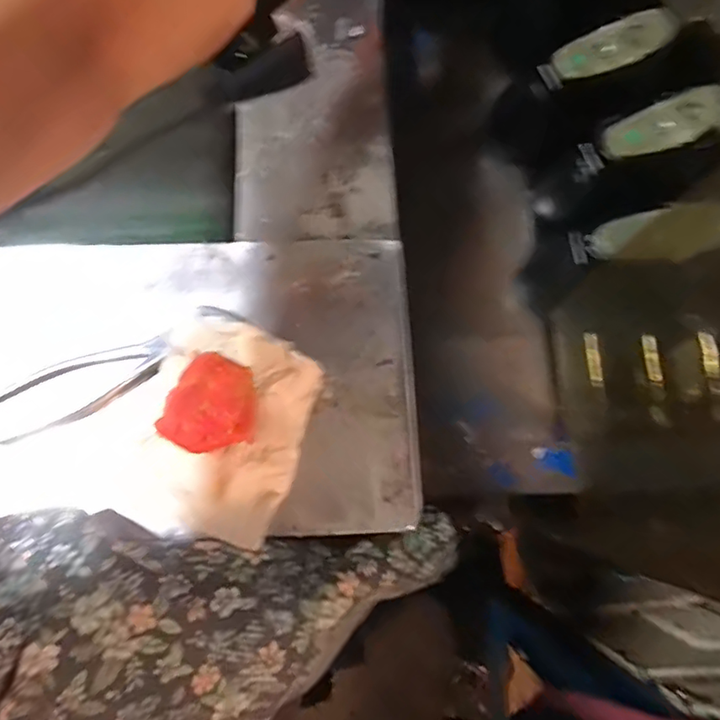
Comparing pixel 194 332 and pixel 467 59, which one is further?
pixel 467 59

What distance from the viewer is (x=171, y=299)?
420 millimetres

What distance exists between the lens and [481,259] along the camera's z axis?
52.5 centimetres

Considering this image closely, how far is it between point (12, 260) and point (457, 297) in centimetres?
37.5

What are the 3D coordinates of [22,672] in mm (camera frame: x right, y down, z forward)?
(-188, 173, 317)

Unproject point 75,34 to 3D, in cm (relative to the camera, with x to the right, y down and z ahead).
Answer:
(-11.3, -12.9, 21.2)

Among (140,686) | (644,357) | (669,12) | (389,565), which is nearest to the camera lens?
(140,686)

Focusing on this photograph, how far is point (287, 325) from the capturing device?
42.8cm

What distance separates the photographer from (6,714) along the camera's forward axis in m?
0.328

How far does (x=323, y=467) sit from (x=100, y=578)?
0.157m

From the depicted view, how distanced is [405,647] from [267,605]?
0.724 meters

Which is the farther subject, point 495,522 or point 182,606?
point 495,522

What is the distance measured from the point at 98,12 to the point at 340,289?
254 mm

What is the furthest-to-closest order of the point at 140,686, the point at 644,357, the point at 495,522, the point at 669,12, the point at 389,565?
the point at 495,522 → the point at 644,357 → the point at 669,12 → the point at 389,565 → the point at 140,686

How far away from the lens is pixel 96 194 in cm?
45.6

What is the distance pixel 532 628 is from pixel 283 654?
67.0 centimetres

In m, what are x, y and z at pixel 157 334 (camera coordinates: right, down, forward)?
(-0.152, -0.020, 0.414)

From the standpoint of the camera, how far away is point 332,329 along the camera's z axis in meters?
0.431

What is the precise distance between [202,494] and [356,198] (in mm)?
259

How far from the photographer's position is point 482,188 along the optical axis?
1.795ft

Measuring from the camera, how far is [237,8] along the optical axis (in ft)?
0.948

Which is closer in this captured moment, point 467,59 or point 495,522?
point 467,59

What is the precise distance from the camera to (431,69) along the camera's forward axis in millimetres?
563
